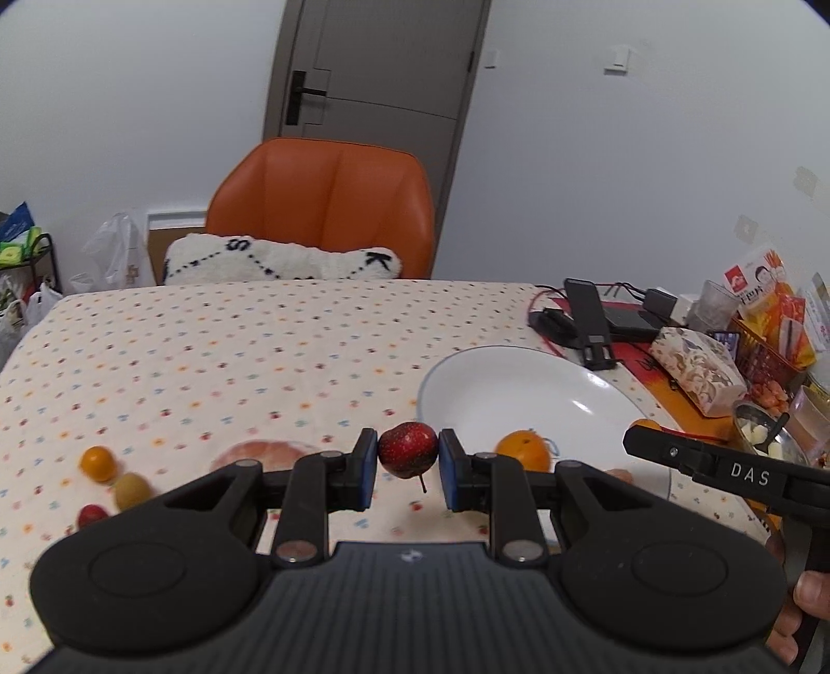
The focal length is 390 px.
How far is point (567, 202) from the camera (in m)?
1.093
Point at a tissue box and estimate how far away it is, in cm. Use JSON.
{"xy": [699, 361], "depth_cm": 38.7}
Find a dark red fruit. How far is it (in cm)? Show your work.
Pixel: (407, 448)
Edge pixels: (397, 426), (421, 474)
Span in the image = √((421 − 397)² + (474 − 426)²) = 54 px
Actual span ≈ 2.1 cm
Depth = focal length × actual span / span in the image = 390 × 2.1 / 54 = 15.2 cm
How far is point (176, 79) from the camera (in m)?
1.018
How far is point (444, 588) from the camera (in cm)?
5.0
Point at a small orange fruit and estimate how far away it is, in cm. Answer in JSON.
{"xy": [525, 445], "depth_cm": 23.6}
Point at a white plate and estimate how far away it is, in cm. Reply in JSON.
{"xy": [485, 392], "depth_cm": 31.8}
